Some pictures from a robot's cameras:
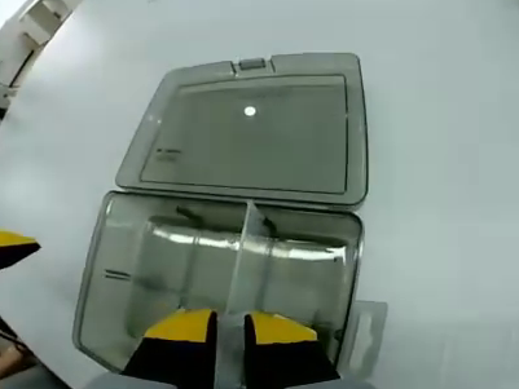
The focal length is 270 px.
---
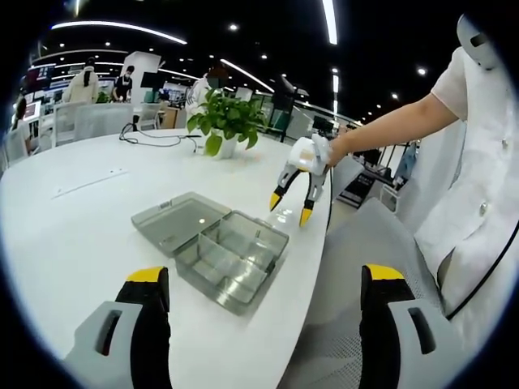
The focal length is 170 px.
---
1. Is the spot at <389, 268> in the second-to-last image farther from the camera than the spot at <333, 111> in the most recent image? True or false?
False
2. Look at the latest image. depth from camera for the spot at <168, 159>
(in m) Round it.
0.57
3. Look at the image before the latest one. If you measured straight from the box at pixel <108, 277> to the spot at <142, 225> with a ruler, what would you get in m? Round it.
0.05
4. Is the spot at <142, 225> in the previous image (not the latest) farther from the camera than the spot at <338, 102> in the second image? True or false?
False
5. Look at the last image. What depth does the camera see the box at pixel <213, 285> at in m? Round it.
0.17
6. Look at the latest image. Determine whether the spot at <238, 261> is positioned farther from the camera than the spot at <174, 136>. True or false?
False
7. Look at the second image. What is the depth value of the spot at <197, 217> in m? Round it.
0.30
